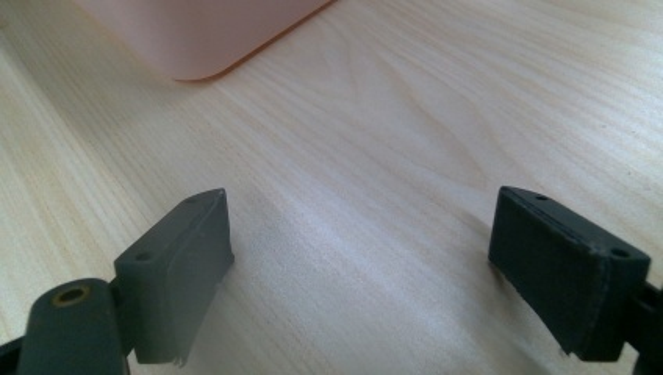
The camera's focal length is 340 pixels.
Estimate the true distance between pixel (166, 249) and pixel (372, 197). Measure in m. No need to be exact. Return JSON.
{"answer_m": 0.07}
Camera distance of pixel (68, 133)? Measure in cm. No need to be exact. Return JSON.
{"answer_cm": 13}
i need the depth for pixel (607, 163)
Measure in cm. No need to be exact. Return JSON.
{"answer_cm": 12}
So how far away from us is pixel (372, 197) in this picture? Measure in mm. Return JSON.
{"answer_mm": 113}
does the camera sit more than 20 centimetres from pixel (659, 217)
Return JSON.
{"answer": false}
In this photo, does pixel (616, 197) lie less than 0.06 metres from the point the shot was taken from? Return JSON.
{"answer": false}
